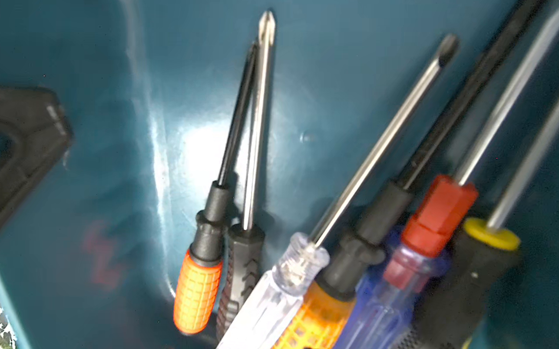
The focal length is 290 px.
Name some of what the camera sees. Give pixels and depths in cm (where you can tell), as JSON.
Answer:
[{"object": "amber-handled screwdriver", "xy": [312, 327], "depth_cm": 10.9}, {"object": "clear-handled screwdriver", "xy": [266, 308]}]

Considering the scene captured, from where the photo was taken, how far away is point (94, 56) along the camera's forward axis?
8.9 centimetres

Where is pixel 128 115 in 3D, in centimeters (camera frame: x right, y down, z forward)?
(-5.8, -2.1, 10.7)

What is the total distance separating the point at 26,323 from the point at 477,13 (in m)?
0.158

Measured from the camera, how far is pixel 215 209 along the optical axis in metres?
0.114

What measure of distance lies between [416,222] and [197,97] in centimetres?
8.6

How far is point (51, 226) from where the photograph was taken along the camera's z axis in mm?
86

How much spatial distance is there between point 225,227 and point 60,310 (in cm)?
6.7

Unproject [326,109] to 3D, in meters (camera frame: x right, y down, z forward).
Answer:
(0.015, -0.020, 0.104)

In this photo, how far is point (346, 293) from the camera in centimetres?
10.8

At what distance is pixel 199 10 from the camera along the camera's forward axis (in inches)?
3.84

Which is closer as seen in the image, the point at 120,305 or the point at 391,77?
the point at 391,77

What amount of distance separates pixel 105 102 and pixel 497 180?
0.128m

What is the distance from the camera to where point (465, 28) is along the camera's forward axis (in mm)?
89

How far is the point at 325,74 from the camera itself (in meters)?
0.100

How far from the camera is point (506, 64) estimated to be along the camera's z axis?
0.293 ft

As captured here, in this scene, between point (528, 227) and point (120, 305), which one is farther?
point (120, 305)

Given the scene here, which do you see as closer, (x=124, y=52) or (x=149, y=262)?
(x=124, y=52)
